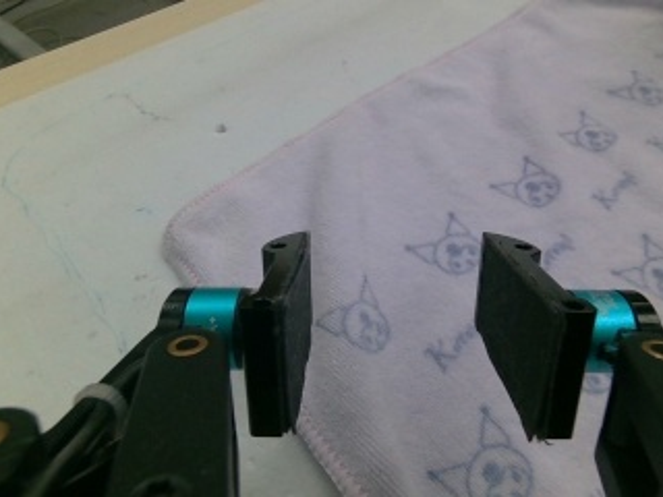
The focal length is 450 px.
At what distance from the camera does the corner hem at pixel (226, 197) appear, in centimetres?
20.1 cm or so.
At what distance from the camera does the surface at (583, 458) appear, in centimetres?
13.4 cm or so.
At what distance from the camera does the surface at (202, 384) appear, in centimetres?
6.2 cm or so.
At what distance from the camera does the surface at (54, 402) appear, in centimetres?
15.1 cm or so.
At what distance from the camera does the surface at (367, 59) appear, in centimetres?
26.2 cm or so.
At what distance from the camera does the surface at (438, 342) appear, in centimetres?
15.8 cm or so.
